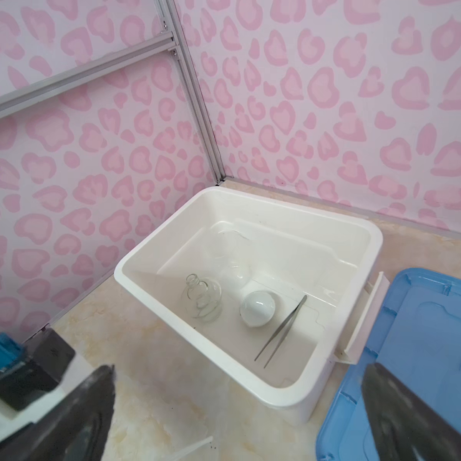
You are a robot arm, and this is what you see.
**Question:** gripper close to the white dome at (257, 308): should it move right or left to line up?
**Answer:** Right.

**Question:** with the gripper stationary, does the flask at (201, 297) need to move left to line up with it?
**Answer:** No.

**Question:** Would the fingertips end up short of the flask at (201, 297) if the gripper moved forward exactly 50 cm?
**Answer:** No.

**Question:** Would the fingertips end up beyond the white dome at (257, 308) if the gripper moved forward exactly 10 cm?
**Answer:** No.

